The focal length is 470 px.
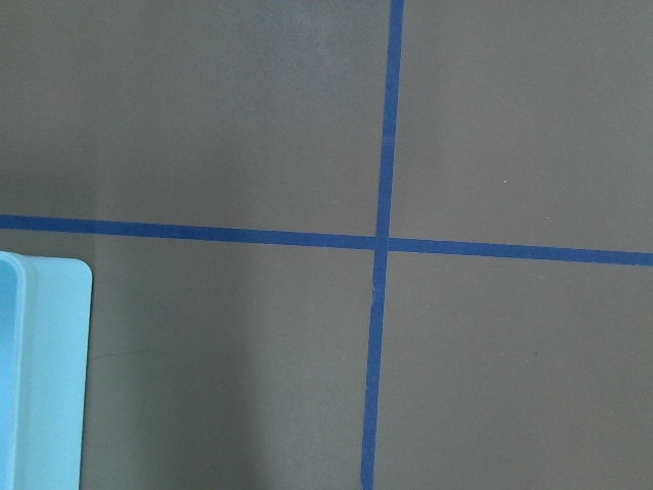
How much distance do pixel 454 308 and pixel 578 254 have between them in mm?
110

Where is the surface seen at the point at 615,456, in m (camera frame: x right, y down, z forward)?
(0.235, 0.174, 0.381)

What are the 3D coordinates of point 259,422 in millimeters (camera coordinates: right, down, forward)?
(-52, 138, 364)

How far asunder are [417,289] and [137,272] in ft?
0.711

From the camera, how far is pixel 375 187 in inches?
14.51

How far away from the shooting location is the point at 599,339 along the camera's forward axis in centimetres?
38.0

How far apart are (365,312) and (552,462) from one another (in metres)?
0.195

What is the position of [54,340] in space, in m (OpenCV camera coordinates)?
(-0.170, 0.061, 0.293)

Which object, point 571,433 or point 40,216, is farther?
point 571,433

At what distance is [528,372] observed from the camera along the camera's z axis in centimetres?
37.6

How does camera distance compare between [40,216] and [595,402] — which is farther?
[595,402]

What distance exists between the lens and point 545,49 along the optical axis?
0.376m

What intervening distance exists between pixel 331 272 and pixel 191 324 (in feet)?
0.375

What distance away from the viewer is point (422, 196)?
1.216 feet

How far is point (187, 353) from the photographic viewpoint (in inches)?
14.18

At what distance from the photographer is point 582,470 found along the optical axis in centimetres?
37.9

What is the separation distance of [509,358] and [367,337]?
0.379 feet

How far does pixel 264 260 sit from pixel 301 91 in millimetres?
134

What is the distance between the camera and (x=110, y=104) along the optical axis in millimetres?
356

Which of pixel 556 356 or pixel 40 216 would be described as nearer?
pixel 40 216

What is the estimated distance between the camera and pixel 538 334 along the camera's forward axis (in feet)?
1.235
